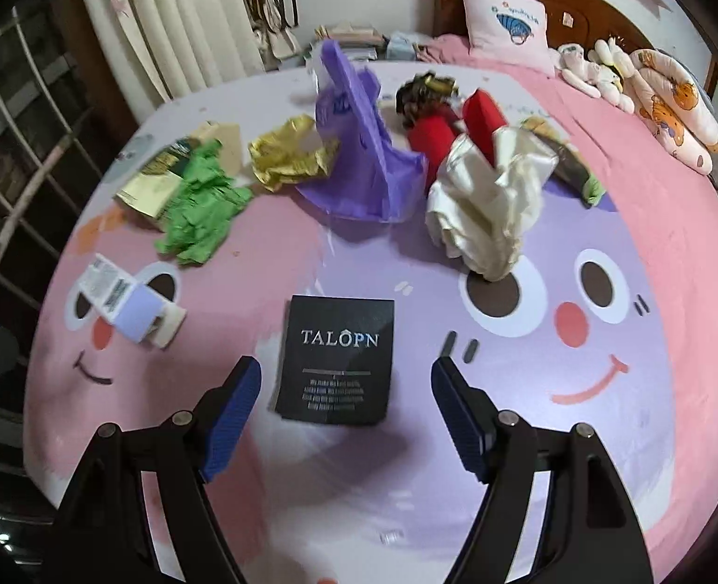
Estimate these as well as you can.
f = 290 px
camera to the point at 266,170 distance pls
about 21.4 centimetres
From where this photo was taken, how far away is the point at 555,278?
about 18.3 centimetres
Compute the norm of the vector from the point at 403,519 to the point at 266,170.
about 26.6 centimetres
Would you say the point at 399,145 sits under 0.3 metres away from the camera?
yep
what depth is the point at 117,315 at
about 14.7 centimetres
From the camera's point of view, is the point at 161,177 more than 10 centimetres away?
yep
